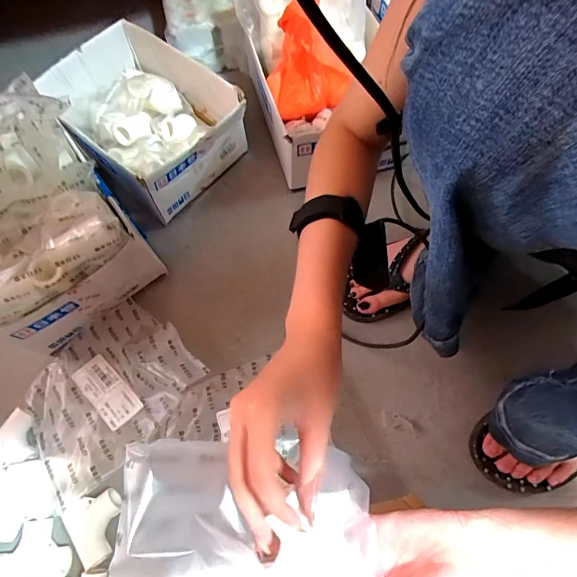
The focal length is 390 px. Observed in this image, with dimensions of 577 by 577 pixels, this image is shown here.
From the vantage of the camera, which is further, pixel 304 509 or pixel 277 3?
pixel 277 3

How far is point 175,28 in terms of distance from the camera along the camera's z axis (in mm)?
677

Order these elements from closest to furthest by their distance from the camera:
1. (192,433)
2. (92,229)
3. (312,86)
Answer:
(92,229), (192,433), (312,86)

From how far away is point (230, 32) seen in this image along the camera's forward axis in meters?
0.696

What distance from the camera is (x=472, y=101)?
0.153 m

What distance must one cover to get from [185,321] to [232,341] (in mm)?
73

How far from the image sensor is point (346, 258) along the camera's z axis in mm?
326

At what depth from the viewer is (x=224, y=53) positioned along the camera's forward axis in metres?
0.721

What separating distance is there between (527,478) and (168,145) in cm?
63.7

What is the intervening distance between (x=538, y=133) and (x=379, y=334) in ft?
1.370

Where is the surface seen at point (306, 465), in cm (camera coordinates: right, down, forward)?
(1.2, 11.7, 25.3)

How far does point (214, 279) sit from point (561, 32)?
0.501 meters

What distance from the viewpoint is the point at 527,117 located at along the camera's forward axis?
0.468 ft

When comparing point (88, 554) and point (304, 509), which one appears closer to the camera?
point (304, 509)

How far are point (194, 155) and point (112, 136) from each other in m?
0.154

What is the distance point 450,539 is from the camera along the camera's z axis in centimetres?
24.7

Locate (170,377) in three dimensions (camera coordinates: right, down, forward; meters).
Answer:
(-0.135, 0.102, 0.440)

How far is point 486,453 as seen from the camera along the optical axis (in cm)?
44.5

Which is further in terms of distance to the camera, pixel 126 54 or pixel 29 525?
pixel 126 54

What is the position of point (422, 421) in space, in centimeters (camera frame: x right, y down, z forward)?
(17.0, 16.9, 48.9)

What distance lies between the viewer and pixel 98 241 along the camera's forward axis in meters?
0.405

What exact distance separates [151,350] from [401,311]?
0.335 m

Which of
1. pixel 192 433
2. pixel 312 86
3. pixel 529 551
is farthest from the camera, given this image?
pixel 312 86
